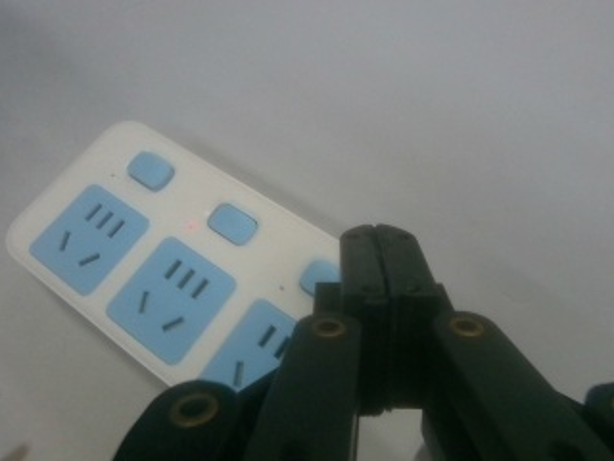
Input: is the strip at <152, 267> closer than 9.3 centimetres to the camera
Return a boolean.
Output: False
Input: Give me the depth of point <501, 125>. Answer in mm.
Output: Around 190 millimetres.
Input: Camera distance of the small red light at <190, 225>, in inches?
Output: Its depth is about 6.2 inches.
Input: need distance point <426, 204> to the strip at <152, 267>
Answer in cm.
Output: I'd say 11.3 centimetres.
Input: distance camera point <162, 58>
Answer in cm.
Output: It's roughly 23.2 centimetres from the lens.
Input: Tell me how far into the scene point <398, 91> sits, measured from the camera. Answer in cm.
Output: Around 20.5 centimetres.
